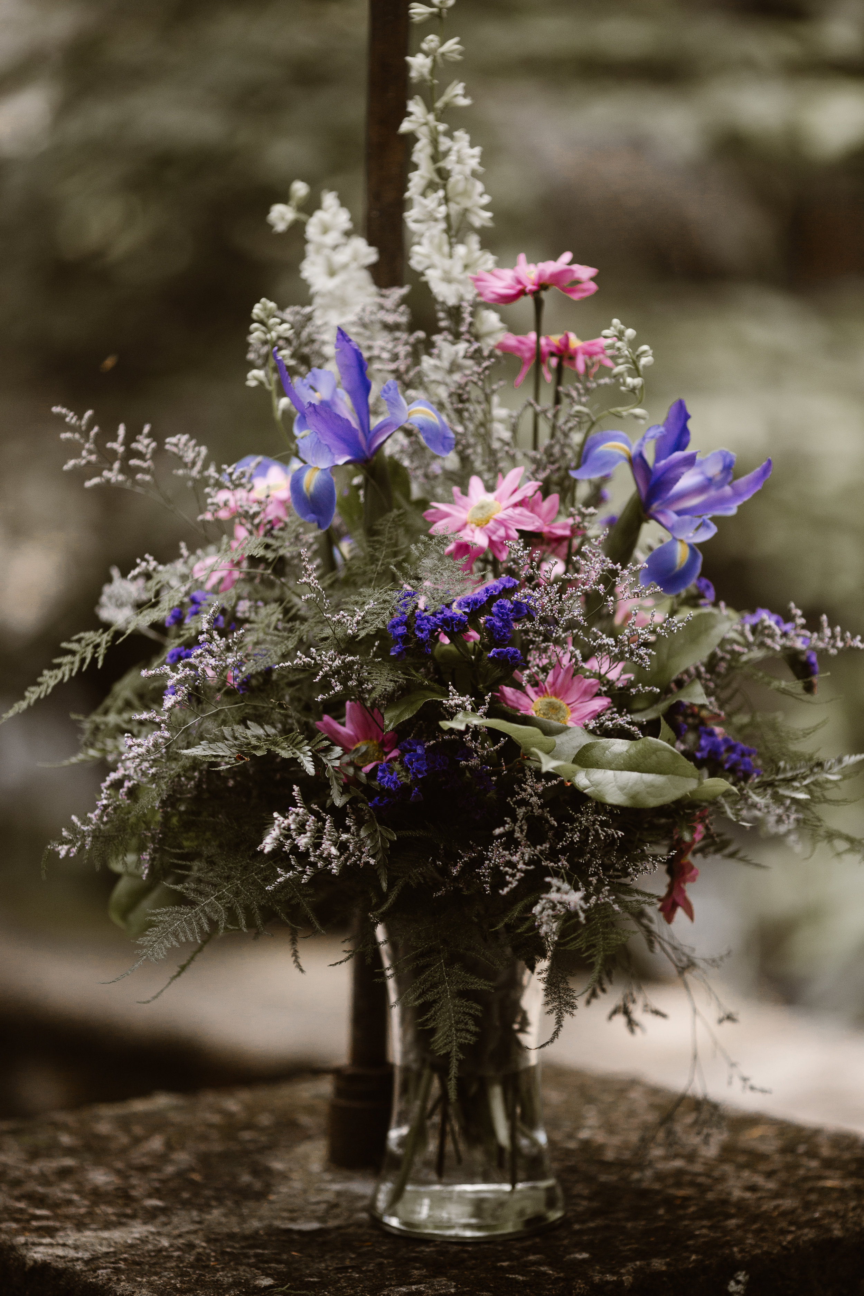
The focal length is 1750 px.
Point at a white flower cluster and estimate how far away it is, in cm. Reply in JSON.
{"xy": [444, 179], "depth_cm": 111.7}
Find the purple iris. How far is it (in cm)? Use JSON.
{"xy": [674, 489], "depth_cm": 103.4}
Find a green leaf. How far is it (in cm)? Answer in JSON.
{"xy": [627, 771], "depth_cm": 93.9}
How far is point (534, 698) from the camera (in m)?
0.99
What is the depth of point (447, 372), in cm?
112.6
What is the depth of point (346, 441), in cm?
101.3
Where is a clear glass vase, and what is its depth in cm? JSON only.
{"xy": [473, 1125], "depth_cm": 107.4}
